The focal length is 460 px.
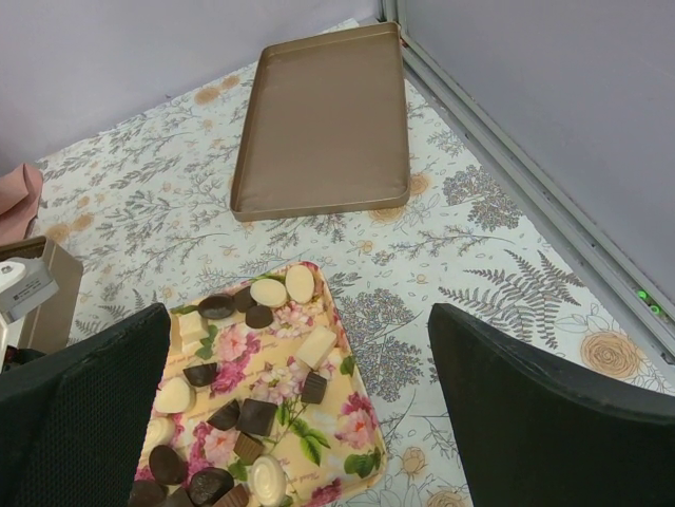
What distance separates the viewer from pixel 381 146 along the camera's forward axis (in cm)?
53.4

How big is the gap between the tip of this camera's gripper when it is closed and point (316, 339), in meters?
0.258

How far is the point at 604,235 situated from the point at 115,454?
0.481 meters

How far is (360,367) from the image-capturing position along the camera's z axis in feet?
1.312

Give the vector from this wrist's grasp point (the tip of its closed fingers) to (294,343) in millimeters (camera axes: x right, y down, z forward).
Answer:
(-28, 63, 269)

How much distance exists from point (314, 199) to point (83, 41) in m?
0.388

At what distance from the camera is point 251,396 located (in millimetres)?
397

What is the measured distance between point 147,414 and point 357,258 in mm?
348

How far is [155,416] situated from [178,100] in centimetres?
47.4

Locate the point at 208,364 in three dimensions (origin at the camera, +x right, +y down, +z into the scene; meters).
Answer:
(-0.116, 0.100, 0.399)

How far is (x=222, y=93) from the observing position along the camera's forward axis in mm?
659

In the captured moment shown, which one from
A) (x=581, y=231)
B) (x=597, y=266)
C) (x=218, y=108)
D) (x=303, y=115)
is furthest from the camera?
(x=218, y=108)

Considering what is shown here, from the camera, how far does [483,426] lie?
0.357 feet

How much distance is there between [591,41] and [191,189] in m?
0.438

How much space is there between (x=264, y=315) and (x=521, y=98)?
35.8 centimetres

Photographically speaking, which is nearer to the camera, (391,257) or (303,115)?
(391,257)

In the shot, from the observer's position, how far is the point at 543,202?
0.485 m

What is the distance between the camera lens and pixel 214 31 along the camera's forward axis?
2.095ft

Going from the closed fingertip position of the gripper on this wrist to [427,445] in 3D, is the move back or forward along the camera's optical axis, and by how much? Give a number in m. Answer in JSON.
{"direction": "forward", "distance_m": 0.208}

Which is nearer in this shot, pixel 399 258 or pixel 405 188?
pixel 399 258

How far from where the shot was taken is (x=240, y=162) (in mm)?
559

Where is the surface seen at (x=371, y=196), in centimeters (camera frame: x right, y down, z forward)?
(3.6, -6.1, 49.5)

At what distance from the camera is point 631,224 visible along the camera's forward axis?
0.435 metres

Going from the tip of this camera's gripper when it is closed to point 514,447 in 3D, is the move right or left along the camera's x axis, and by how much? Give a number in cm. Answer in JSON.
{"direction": "right", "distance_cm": 4.8}

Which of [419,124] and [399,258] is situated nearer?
[399,258]

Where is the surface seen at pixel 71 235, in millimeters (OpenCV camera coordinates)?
(-344, -24, 562)

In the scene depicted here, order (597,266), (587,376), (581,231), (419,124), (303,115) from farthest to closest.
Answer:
(303,115) → (419,124) → (581,231) → (597,266) → (587,376)
